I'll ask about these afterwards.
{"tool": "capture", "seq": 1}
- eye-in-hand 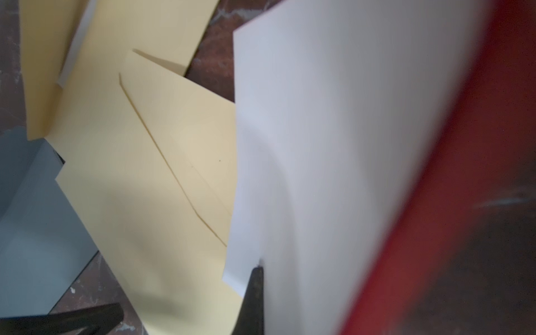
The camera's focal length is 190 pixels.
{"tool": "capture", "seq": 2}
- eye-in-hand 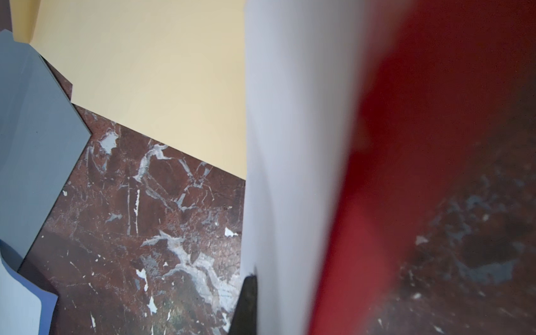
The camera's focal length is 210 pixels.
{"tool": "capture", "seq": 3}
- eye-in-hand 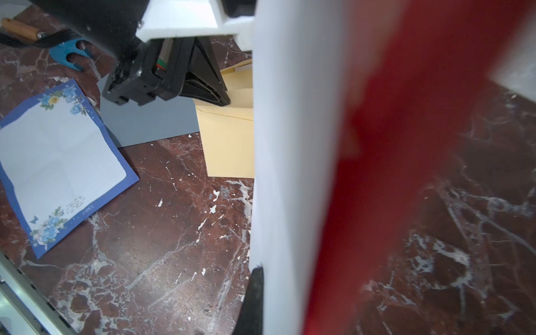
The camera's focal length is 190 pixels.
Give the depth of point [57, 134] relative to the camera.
Approx. 312 mm.
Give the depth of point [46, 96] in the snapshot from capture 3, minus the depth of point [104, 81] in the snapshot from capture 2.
175 mm.
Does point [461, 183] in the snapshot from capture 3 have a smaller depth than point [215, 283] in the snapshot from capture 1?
Nope.
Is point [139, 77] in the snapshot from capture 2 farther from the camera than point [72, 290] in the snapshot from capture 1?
Nope.
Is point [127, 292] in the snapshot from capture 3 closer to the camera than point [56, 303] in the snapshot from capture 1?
Nope.
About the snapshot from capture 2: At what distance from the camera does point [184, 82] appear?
Approx. 132 mm.
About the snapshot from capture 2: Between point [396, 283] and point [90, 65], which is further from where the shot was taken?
Point [90, 65].
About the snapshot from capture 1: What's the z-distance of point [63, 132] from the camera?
Approx. 161 mm.
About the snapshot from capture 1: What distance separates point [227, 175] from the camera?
Approx. 115 mm.
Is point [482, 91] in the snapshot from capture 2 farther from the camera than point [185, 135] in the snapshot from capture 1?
Nope.
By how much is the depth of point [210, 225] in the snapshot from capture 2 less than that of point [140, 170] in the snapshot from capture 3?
167 mm.
